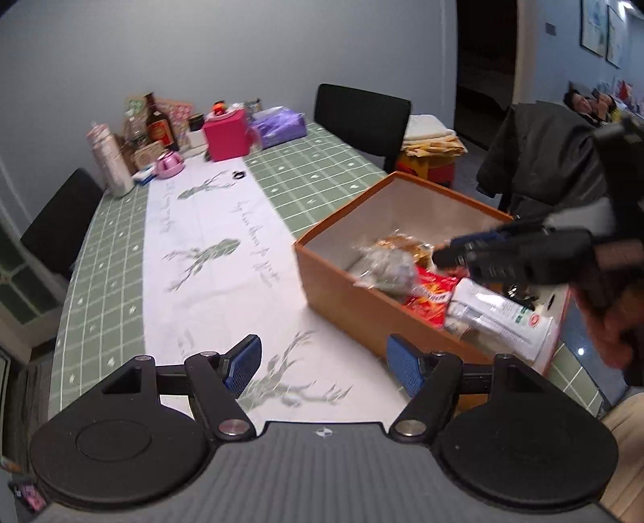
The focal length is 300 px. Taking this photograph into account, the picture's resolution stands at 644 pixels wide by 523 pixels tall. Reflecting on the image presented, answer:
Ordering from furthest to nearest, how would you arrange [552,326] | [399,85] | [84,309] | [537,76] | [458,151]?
[537,76]
[399,85]
[458,151]
[84,309]
[552,326]

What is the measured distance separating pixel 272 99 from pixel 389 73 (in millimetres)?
536

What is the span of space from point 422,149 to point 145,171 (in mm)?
962

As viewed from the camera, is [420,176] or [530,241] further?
[420,176]

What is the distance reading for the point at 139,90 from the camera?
758 mm

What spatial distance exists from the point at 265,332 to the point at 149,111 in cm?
93.3

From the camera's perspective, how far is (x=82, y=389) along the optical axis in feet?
1.082

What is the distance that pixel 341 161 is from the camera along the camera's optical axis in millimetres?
697

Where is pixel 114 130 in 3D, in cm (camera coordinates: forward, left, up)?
(80.3, 75.2, 49.9)

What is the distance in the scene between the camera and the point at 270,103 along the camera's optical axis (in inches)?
39.65

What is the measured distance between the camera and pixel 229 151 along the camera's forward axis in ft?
2.565

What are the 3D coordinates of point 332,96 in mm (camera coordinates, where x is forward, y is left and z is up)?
(865, -29, 563)

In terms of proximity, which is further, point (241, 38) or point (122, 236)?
point (241, 38)

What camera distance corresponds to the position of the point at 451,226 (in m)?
0.408

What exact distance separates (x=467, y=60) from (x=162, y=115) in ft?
9.441

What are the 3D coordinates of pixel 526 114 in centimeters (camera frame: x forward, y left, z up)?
(60.2, -55.4, 42.4)

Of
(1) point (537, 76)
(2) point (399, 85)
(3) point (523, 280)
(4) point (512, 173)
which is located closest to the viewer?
(3) point (523, 280)

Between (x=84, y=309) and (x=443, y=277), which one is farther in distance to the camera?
(x=84, y=309)

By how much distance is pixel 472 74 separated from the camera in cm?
230.9

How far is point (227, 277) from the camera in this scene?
0.464 m

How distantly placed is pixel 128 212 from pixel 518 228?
843mm

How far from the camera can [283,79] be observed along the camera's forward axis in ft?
3.155

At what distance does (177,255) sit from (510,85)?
2.890 meters
